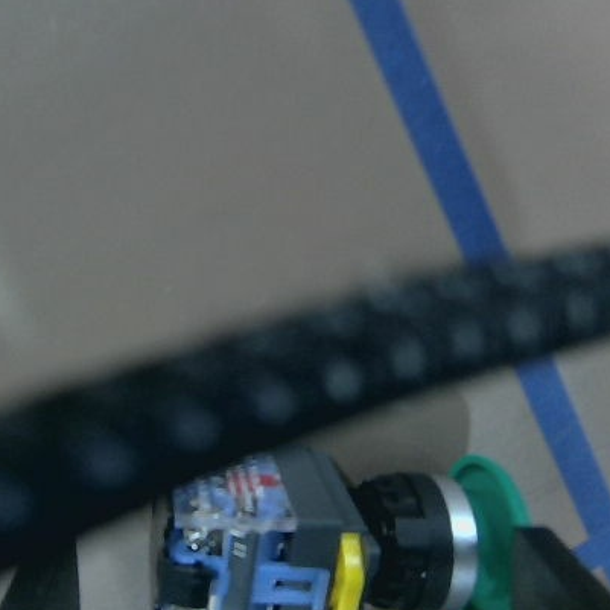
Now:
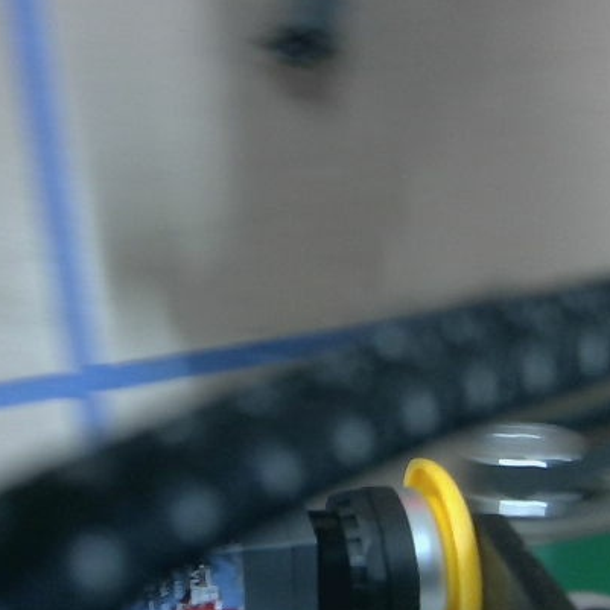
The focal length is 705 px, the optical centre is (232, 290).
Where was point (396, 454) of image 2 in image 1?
moved
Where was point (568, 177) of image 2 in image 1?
out of view
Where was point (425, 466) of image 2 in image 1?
moved
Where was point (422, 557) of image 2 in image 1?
moved
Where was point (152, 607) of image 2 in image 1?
moved
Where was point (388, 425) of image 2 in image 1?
moved
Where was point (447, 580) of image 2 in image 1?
moved
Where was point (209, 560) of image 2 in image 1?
moved
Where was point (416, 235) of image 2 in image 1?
out of view
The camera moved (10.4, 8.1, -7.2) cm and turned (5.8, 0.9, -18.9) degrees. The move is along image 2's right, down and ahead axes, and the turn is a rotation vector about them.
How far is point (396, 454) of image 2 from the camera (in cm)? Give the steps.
In image 1: it moved, so can't triangulate
Depth ≈ 19.2 cm
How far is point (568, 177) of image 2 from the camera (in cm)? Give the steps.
In image 1: out of view, so can't triangulate
Depth ≈ 25.3 cm
